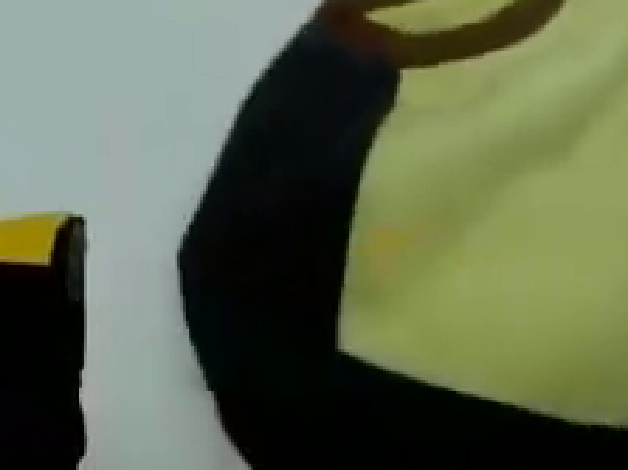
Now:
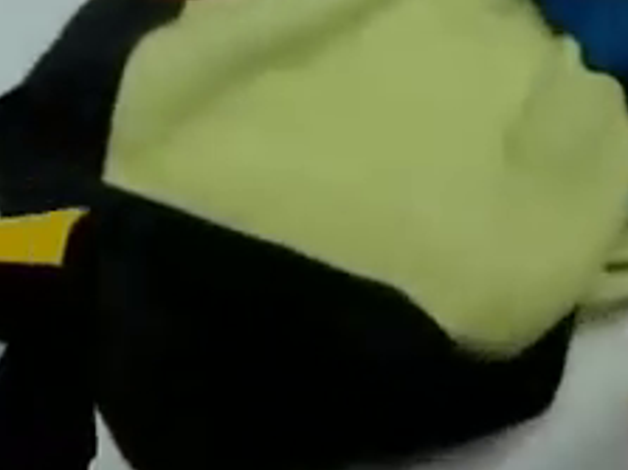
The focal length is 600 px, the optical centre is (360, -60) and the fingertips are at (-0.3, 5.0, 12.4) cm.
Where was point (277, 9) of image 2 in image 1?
[535, 84]
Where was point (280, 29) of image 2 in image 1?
[539, 112]
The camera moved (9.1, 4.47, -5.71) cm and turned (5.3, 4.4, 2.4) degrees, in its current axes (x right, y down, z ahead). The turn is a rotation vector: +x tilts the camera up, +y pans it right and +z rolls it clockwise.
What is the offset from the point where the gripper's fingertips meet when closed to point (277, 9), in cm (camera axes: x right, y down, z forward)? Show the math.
Match in image 1: (535, 84)
Lens distortion: small
Corrected for the turn = (535, 84) rotated by (-5.3, -4.4, -2.4) degrees = (497, 134)
Disparity in x = 497 - 277 = 220 px
Pixels from centre = 497 - 360 = 137 px
Depth = (focal length * move right - pixels from centre * move ahead) / disparity = (600 * 9.1 - 137 * (-5.71)) / 220 = (5460 - (-782.27)) / 220 = 6242.27 / 220 = 28.4 cm
Right of the camera = (x - centre x) * depth / focal length = (277 - 360) * 28.4 / 600 = -3.9 cm
Down from the camera = (y - centre y) * depth / focal length = (9 - (-60)) * 28.4 / 600 = 3.3 cm
Offset = (right, down, depth) - fingertips = (-3.9, 3.3, 28.4) - (-0.3, 5.0, 12.4) = (-3.6, -1.7, 16.0) cm
Between the fingers? no
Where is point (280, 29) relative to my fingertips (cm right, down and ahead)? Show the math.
Match in image 1: (539, 112)
Lens distortion: large, but it mostly cancels out here
Corrected for the turn = (539, 112) rotated by (-5.3, -4.4, -2.4) degrees = (503, 163)
Disparity in x = 503 - 280 = 223 px
Pixels from centre = 503 - 360 = 143 px
Depth = (focal length * move right - pixels from centre * move ahead) / disparity = (600 * 9.1 - 143 * (-5.71)) / 223 = (5460 - (-816.53)) / 223 = 6276.53 / 223 = 28.1 cm
Right of the camera = (x - centre x) * depth / focal length = (280 - 360) * 28.1 / 600 = -3.7 cm
Down from the camera = (y - centre y) * depth / focal length = (29 - (-60)) * 28.1 / 600 = 4.2 cm
Offset = (right, down, depth) - fingertips = (-3.7, 4.2, 28.1) - (-0.3, 5.0, 12.4) = (-3.4, -0.8, 15.7) cm
Between the fingers? no
